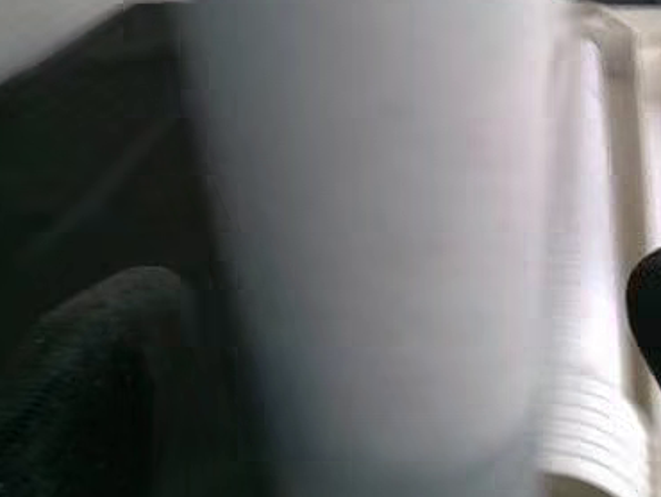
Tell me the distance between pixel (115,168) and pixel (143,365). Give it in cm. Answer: Straight line: 30.9 centimeters.
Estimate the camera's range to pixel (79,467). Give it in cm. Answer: 7.0 centimeters.
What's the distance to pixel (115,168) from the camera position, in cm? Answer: About 37.5 centimeters.
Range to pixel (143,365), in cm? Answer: Somewhere near 8.4 centimeters.
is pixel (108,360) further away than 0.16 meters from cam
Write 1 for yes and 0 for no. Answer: 0
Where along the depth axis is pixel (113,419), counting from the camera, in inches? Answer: Estimated at 3.0 inches.
